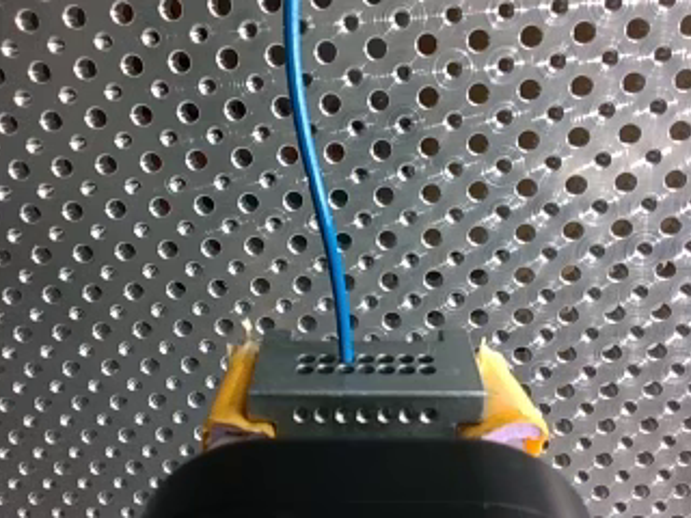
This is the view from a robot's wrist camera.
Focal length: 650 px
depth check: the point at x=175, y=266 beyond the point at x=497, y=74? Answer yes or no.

Yes.

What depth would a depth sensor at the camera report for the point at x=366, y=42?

Approx. 10.3 inches.

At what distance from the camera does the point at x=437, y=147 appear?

Approx. 10.9 inches.

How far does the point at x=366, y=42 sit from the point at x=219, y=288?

Approx. 5.1 inches.

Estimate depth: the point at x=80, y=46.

Approx. 10.6 inches.

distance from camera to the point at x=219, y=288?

Approx. 12.2 inches.

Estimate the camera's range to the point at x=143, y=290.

Approx. 12.1 inches.

